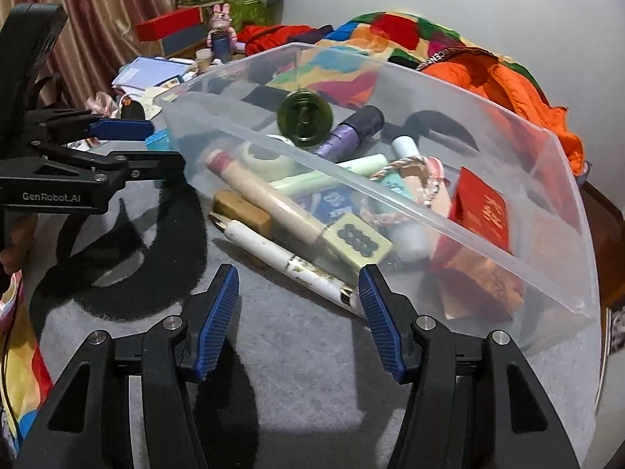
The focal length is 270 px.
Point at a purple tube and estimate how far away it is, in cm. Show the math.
Pixel: (367, 121)
Opposite edges: (340, 123), (359, 146)
Size in pixels = sqrt((359 - 340)**2 + (146 - 123)**2) = 30 px
True size ~ 2.3 cm
Distance = focal length * true size / size in pixels = 270 * 2.3 / 30 = 20.7 cm
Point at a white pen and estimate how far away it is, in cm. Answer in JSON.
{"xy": [273, 254], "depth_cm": 13.1}
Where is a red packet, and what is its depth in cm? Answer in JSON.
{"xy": [478, 287], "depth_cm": 8.1}
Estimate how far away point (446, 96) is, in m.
0.177
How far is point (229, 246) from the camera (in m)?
0.156
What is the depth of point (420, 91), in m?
0.189
